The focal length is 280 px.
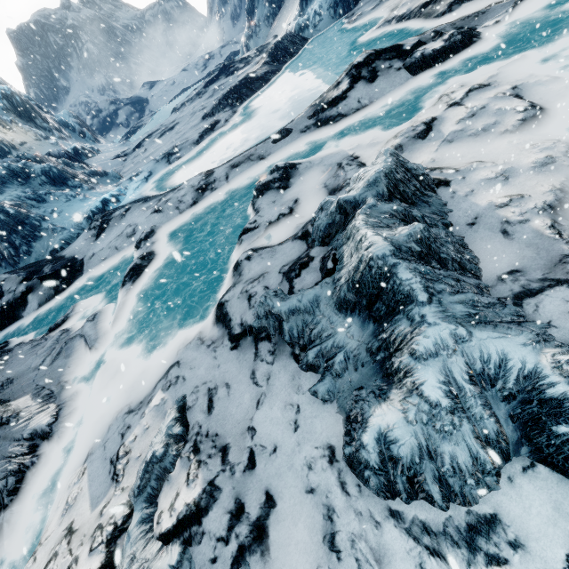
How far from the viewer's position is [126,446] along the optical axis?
4238 mm

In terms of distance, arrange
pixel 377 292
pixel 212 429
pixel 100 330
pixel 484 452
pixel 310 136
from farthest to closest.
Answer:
pixel 310 136 → pixel 100 330 → pixel 212 429 → pixel 377 292 → pixel 484 452

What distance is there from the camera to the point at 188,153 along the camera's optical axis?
16281 millimetres

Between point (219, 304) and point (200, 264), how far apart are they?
9.37ft

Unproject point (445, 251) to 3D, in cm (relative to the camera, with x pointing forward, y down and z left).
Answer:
(342, -40, -194)

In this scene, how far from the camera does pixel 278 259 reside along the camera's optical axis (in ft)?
17.6

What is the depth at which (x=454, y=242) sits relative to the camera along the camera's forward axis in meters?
3.84

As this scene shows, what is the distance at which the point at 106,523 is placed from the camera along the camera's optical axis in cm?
346

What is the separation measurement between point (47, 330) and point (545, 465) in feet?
40.3

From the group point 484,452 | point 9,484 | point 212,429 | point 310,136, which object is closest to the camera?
point 484,452

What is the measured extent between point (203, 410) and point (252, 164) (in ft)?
27.9

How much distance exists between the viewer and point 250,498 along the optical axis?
10.2 ft

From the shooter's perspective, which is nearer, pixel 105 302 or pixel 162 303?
pixel 162 303

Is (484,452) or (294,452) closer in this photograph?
(484,452)

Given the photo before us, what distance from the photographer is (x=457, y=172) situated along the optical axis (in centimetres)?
482

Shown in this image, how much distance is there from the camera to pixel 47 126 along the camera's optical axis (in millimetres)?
28688

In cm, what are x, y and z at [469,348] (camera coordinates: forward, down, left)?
(252, 57, -164)

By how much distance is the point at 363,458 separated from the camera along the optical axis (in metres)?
2.65

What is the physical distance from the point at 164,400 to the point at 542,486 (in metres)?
4.58

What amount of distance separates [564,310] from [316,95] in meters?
13.7

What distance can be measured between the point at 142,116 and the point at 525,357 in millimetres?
67690

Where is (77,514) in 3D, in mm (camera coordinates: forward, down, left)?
(3953, 3193, 2872)

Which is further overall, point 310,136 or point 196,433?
point 310,136
